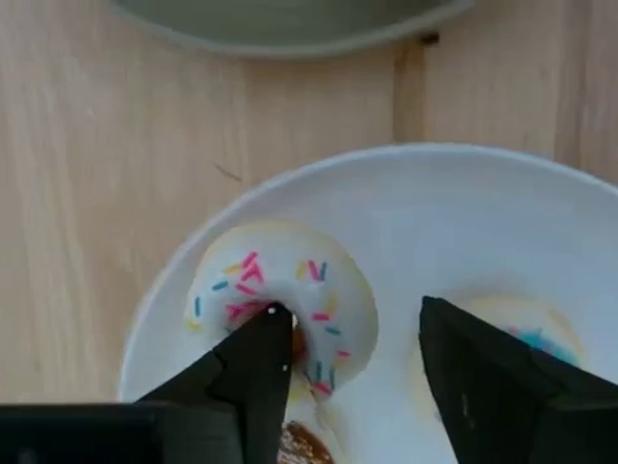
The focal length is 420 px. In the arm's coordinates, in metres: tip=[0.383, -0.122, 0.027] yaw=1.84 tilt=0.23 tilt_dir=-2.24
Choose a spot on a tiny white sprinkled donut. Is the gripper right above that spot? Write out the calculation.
Tiny white sprinkled donut: at (300, 279)
Where the gripper would land: (352, 308)
Gap right in the picture ≈ -0.012 m
Gap up in the picture ≈ 0.010 m
Picture right, in the arm's axes = (cos(yaw), sin(yaw)) = (cos(1.84), sin(1.84)) = (-0.266, 0.964)
Picture up, in the arm's axes = (-sin(yaw), cos(yaw)) = (-0.964, -0.266)
Move = gap right * picture right + gap up * picture up = -0.012 * (-0.266, 0.964) + 0.010 * (-0.964, -0.266) = (-0.006, -0.014) m
Goal = tip + move = (0.383, -0.122) + (-0.006, -0.014) = (0.377, -0.136) m
Distance to move = sqrt((-0.006)^2 + (-0.014)^2) = 0.015 m
Lined up (within 0.02 m)? 0.015 < 0.02, so yes
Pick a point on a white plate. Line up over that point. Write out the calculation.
White plate: at (462, 221)
Where the gripper would land: (352, 308)
Gap right in the picture ≈ 0.032 m
Gap up in the picture ≈ 0.021 m
Picture right, in the arm's axes = (cos(yaw), sin(yaw)) = (cos(1.84), sin(1.84)) = (-0.266, 0.964)
Picture up, in the arm's axes = (-sin(yaw), cos(yaw)) = (-0.964, -0.266)
Move = gap right * picture right + gap up * picture up = 0.032 * (-0.266, 0.964) + 0.021 * (-0.964, -0.266) = (-0.029, 0.025) m
Goal = tip + move = (0.383, -0.122) + (-0.029, 0.025) = (0.354, -0.097) m
Distance to move = sqrt((-0.029)^2 + 0.025^2) = 0.038 m
Lined up before moving (within 0.02 m)? 0.038 >= 0.02, so no
